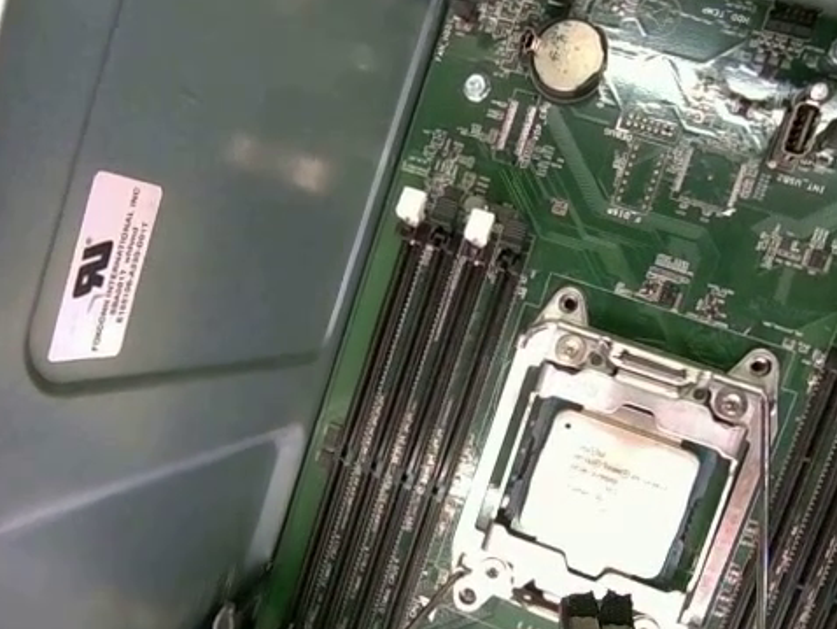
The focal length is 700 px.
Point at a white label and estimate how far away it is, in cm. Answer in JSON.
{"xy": [118, 223], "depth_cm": 10.7}
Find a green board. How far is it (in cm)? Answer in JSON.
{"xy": [706, 249], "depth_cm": 19.3}
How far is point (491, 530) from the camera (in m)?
0.203
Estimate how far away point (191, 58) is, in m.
0.110
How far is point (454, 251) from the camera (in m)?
0.202
